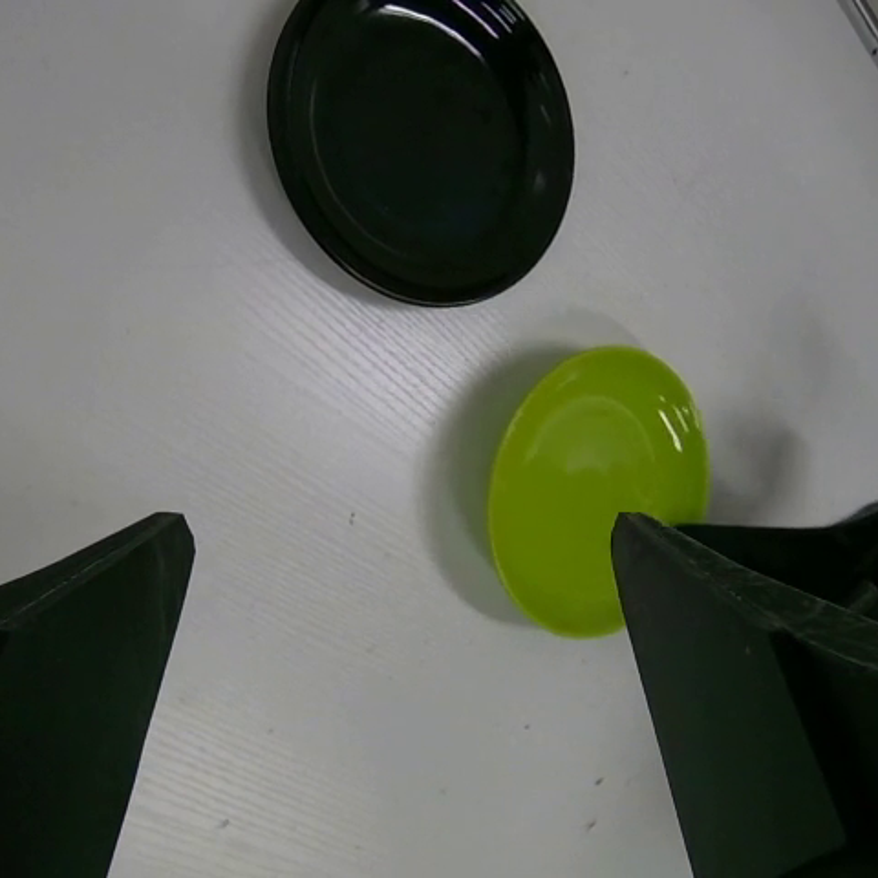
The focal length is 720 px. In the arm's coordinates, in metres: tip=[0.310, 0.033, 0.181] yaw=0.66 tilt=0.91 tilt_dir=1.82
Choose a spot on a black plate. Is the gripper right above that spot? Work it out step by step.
Black plate: at (417, 114)
Going straight down, the gripper lands at: (229, 460)
Gap right in the picture ≈ 0.085 m
Gap up in the picture ≈ 0.152 m
Picture right, in the arm's axes = (cos(yaw), sin(yaw)) = (cos(0.66), sin(0.66)) = (0.790, 0.613)
Picture up, in the arm's axes = (-sin(yaw), cos(yaw)) = (-0.613, 0.790)
Move = gap right × picture right + gap up × picture up = 0.085 × (0.790, 0.613) + 0.152 × (-0.613, 0.790) = (-0.026, 0.172) m
Goal = tip + move = (0.310, 0.033) + (-0.026, 0.172) = (0.284, 0.205) m
Length of the move = √((-0.026)² + 0.172²) = 0.174 m
Lined up (within 0.02 m)? 0.174 ≥ 0.02, so no
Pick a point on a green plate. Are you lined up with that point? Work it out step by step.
Green plate: at (606, 439)
Going straight down, the gripper lands at: (229, 460)
Gap right in the picture ≈ 0.194 m
Gap up in the picture ≈ 0.002 m
Picture right, in the arm's axes = (cos(yaw), sin(yaw)) = (cos(0.66), sin(0.66)) = (0.790, 0.613)
Picture up, in the arm's axes = (-sin(yaw), cos(yaw)) = (-0.613, 0.790)
Move = gap right × picture right + gap up × picture up = 0.194 × (0.790, 0.613) + 0.002 × (-0.613, 0.790) = (0.152, 0.121) m
Goal = tip + move = (0.310, 0.033) + (0.152, 0.121) = (0.462, 0.154) m
Length of the move = √(0.152² + 0.121²) = 0.194 m
Lined up (within 0.02 m)? 0.194 ≥ 0.02, so no
